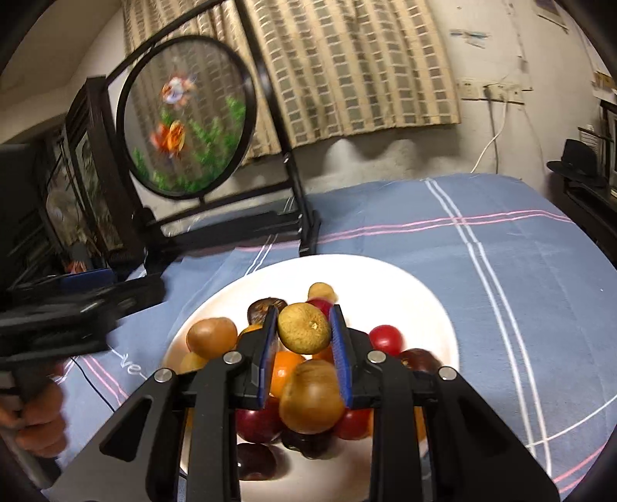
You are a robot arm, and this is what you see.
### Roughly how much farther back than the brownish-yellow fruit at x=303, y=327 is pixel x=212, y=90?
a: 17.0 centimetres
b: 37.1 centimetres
a

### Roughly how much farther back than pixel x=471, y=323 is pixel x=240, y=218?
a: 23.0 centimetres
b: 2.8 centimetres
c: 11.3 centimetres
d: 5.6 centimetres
a

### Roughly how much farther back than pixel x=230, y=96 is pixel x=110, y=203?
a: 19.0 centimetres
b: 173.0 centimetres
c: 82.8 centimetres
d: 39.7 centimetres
c

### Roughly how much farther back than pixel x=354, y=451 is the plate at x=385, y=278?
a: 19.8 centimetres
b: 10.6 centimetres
b

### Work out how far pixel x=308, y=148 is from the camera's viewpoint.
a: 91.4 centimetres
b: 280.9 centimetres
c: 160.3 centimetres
a

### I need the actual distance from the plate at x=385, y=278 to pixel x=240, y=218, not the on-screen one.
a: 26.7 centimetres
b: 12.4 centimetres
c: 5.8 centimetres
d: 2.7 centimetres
a

